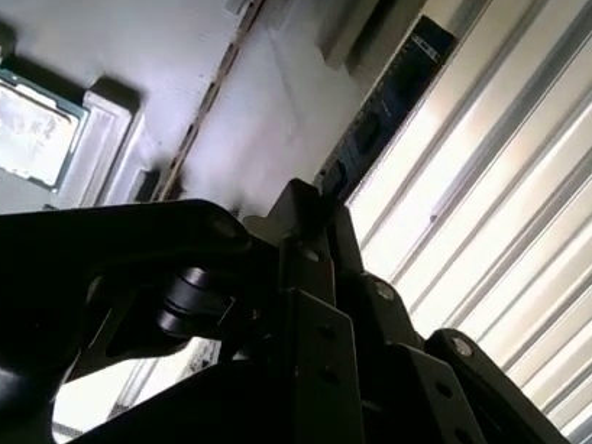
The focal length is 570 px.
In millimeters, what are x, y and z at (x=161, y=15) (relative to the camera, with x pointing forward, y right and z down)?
(198, -46, -71)

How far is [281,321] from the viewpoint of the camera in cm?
9.1

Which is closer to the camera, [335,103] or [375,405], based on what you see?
[375,405]

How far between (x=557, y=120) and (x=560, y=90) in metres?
0.012

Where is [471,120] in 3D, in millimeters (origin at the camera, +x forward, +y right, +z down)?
(226, 69, -40)

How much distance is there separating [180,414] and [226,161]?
15.6cm

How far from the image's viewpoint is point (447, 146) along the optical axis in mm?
230

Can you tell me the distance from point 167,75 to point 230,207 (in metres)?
0.057

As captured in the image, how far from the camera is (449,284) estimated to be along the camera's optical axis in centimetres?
26.2

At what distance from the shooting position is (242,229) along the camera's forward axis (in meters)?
0.114

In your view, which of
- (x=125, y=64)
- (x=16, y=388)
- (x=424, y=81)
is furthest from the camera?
(x=125, y=64)

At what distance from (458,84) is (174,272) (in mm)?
156

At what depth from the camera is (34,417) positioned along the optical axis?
2.83 inches

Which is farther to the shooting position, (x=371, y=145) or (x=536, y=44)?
(x=536, y=44)

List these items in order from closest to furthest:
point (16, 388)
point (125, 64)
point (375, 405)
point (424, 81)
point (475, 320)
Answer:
point (16, 388), point (375, 405), point (424, 81), point (125, 64), point (475, 320)

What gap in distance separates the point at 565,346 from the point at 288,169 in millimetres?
168

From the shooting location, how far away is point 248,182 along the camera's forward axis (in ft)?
0.748

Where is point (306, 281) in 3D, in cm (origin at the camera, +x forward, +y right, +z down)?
(10.7, 0.2, 1.1)

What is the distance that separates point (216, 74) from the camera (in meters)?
0.208

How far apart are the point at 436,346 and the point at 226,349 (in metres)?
0.041

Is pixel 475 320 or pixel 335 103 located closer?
pixel 335 103

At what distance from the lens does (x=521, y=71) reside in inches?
8.53

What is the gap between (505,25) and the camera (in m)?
0.209
